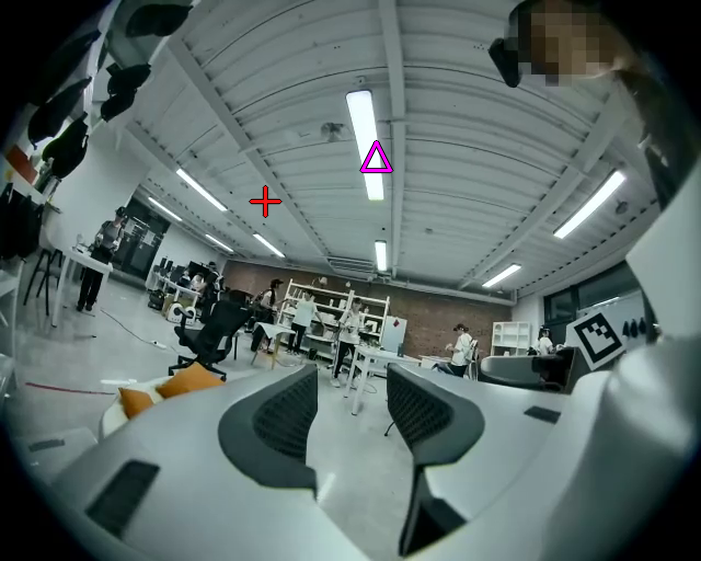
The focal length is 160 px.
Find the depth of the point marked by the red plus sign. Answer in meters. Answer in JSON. {"answer_m": 2.88}
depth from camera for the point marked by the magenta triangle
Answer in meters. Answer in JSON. {"answer_m": 1.34}
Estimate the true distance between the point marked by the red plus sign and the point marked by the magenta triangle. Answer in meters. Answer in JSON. {"answer_m": 2.53}
